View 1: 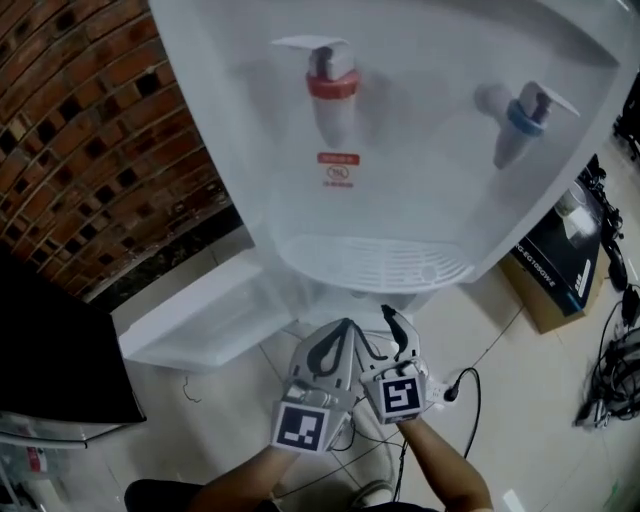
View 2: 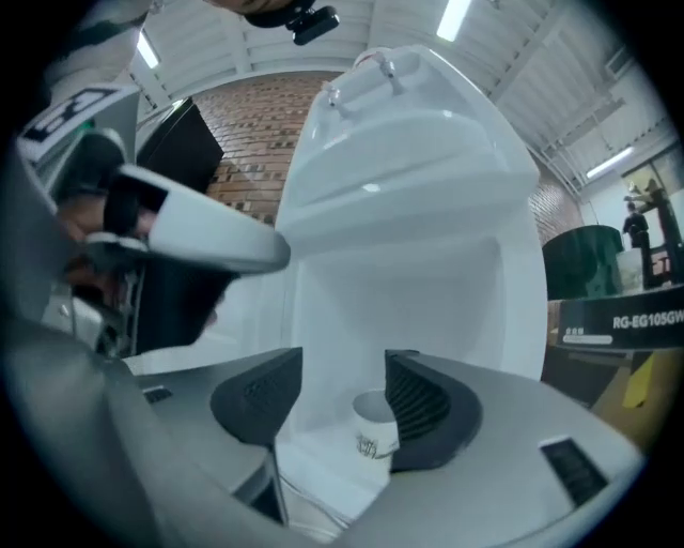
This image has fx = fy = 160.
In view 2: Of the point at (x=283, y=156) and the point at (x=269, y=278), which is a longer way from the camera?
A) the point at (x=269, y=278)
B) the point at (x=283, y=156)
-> B
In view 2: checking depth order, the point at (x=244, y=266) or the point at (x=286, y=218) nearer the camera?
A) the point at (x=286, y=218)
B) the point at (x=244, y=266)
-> B
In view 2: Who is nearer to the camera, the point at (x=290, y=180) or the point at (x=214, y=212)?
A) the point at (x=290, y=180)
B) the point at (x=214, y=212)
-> B
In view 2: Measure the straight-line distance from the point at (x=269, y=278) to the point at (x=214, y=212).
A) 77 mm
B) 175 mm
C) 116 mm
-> B
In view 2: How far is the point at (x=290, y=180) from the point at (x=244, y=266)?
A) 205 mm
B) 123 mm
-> A
